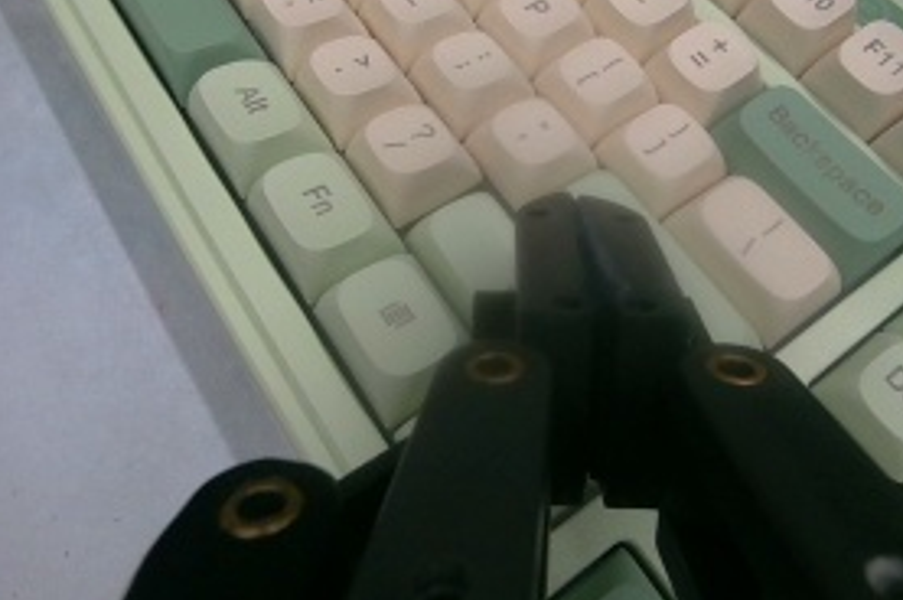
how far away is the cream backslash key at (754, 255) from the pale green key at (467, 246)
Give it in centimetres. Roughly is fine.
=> 5
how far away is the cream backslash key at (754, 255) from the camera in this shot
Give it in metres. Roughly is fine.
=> 0.11
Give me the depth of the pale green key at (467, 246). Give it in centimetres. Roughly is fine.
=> 11
